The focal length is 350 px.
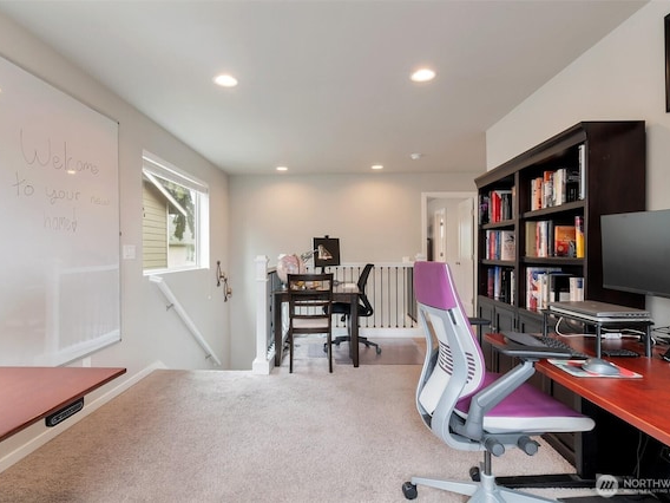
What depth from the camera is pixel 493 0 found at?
5.64 feet

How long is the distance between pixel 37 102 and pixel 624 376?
3.16 m

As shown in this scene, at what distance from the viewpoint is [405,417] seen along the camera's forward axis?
248cm

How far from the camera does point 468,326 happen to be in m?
1.31

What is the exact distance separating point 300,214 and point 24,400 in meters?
4.79

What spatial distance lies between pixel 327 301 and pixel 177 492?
2.01 meters

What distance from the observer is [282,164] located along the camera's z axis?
4.97m

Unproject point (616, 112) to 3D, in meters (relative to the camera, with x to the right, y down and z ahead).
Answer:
(1.58, -0.78, 1.99)

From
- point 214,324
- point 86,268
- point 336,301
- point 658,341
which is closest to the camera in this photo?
point 658,341

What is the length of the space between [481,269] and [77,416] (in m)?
3.36

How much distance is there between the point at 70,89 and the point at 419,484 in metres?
3.19

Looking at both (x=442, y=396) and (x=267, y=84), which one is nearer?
(x=442, y=396)

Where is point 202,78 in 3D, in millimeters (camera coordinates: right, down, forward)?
(-945, -1228, 2434)

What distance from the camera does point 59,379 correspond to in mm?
1140

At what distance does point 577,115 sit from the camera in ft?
7.54

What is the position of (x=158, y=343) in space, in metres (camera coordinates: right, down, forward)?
(-1.77, 0.91, 3.42)

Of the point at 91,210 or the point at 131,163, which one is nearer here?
the point at 91,210

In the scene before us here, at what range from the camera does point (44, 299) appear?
6.80ft

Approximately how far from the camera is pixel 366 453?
6.65 feet

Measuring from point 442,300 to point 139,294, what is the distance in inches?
110

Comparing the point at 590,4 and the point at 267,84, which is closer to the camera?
the point at 590,4

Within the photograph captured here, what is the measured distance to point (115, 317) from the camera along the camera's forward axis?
2.72 metres

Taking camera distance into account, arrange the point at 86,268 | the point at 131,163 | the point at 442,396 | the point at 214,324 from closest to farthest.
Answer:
the point at 442,396, the point at 86,268, the point at 131,163, the point at 214,324
